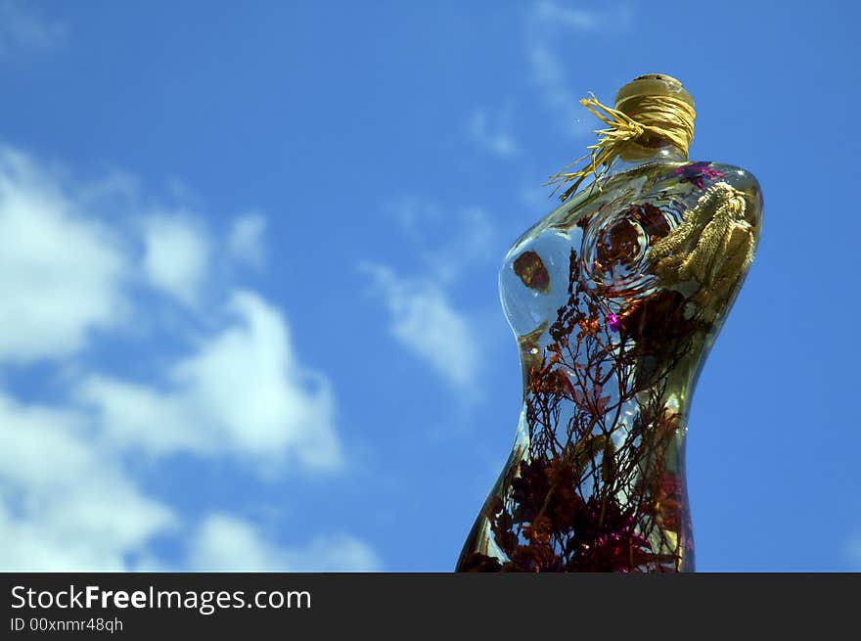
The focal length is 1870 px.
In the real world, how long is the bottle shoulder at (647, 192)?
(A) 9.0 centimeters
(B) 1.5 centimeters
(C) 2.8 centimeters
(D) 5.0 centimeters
(A) 9.0 centimeters
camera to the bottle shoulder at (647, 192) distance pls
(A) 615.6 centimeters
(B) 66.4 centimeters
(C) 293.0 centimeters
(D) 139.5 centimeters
(B) 66.4 centimeters
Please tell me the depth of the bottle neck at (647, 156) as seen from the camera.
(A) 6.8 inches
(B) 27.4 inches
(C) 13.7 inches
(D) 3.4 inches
(B) 27.4 inches
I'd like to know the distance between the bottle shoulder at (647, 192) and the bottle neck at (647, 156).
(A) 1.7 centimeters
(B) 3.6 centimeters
(B) 3.6 centimeters
